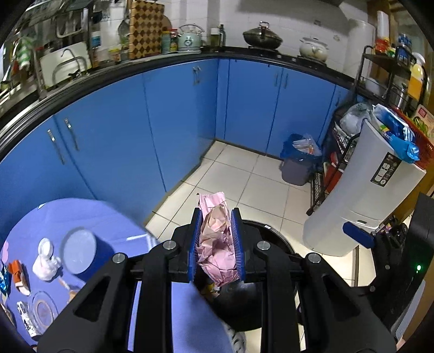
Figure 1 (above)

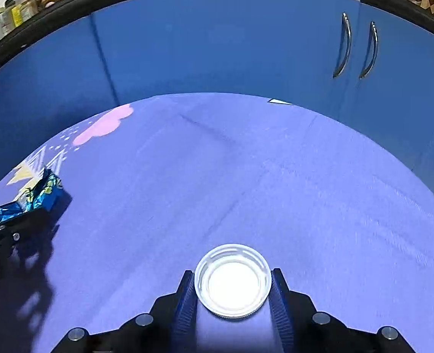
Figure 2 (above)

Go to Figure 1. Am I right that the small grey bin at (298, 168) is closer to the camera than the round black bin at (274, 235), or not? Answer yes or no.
no
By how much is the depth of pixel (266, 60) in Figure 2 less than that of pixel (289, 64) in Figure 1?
50.9 cm
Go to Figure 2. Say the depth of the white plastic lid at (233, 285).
about 10.7 cm
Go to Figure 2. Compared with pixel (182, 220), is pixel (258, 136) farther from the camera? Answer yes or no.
yes
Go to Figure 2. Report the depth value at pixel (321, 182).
about 16.8 cm
